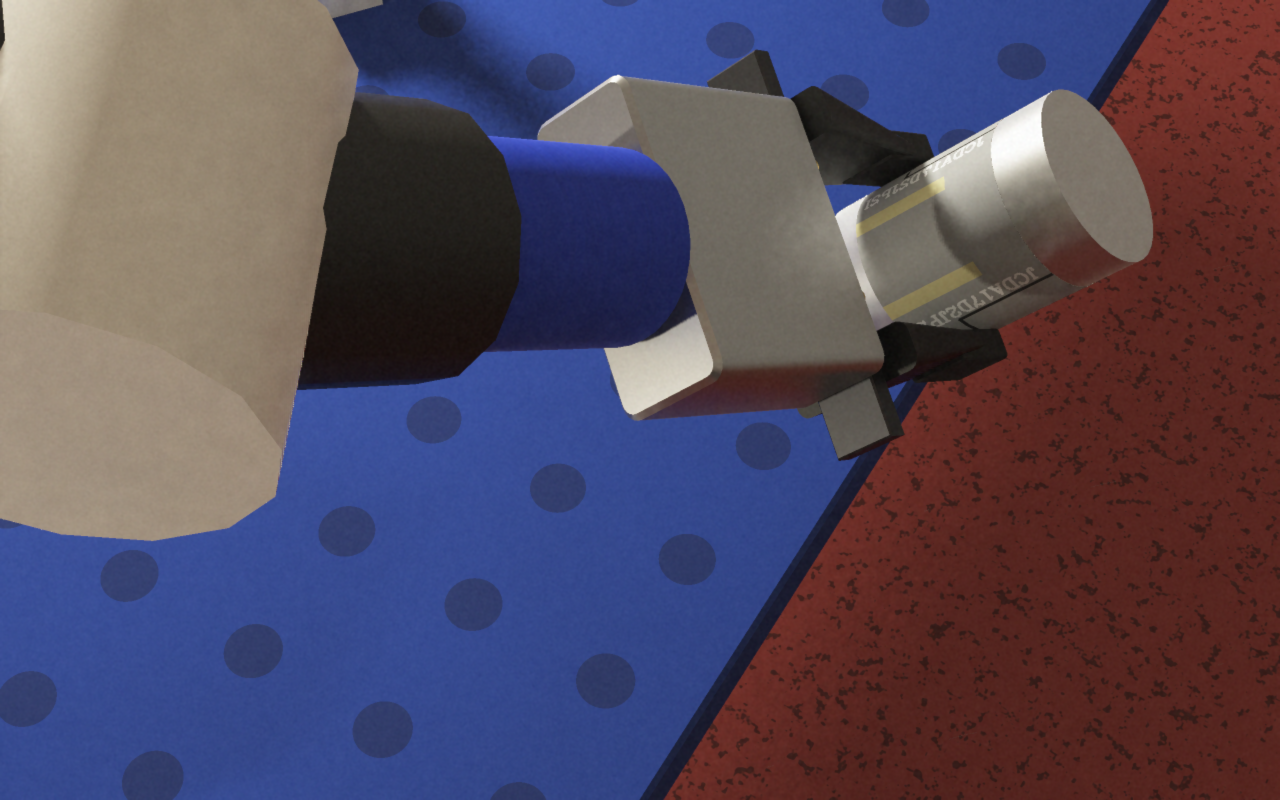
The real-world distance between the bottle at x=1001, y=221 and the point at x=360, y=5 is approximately 16 inches.
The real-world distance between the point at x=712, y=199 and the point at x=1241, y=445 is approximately 53 inches.
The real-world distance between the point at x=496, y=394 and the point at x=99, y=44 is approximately 16 inches.
